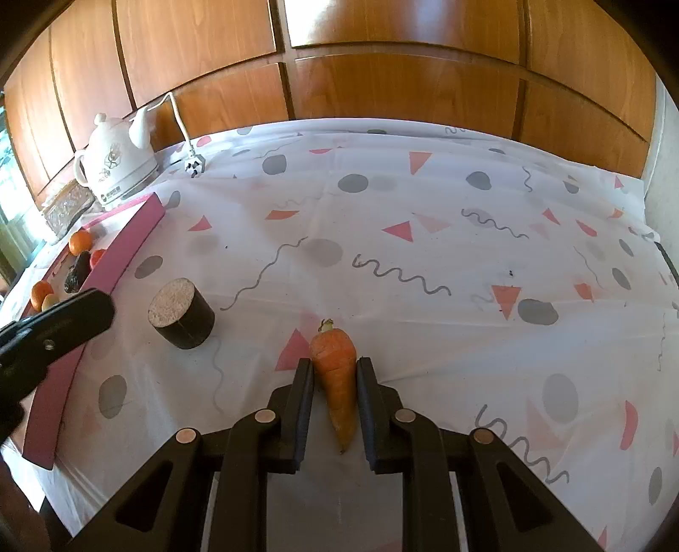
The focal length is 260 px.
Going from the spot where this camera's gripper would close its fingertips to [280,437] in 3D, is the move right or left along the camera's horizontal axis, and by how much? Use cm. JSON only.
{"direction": "left", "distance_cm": 1.8}

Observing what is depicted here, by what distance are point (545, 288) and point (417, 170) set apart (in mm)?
178

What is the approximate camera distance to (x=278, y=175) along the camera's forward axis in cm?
27.3

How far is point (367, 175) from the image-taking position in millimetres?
255

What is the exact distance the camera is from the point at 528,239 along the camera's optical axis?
0.181 m

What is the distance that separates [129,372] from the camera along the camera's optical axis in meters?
0.126

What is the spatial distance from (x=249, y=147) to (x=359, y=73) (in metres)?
0.218

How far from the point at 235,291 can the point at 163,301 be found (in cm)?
5.1

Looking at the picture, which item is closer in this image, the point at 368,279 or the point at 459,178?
the point at 368,279

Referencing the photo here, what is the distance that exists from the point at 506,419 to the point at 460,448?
5.7 cm

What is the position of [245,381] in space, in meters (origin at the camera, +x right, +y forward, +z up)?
(-0.045, 0.124, -0.044)

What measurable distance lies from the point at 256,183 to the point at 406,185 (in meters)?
0.163

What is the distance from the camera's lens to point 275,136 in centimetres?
36.9

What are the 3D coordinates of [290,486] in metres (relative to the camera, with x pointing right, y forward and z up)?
(-0.018, 0.089, -0.081)

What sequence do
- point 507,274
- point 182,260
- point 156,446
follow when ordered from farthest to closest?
1. point 182,260
2. point 507,274
3. point 156,446

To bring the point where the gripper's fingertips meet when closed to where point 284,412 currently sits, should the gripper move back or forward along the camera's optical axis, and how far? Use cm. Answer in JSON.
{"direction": "back", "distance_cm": 4.6}

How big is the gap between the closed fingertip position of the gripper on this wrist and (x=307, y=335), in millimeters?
25

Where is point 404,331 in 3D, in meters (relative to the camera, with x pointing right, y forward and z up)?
(0.039, 0.138, -0.019)

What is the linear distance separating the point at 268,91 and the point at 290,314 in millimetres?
414

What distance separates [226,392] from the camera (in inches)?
4.71

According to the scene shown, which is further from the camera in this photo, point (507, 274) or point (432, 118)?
point (432, 118)

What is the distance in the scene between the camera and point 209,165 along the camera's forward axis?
1.151 feet

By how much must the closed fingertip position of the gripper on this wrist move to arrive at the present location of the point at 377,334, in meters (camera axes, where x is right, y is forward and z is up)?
(0.023, 0.009, 0.016)

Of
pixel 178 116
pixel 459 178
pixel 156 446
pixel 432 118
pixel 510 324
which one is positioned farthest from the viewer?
pixel 432 118

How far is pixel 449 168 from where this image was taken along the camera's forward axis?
0.787ft

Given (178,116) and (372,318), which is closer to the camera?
(372,318)

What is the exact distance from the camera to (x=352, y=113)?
352 mm
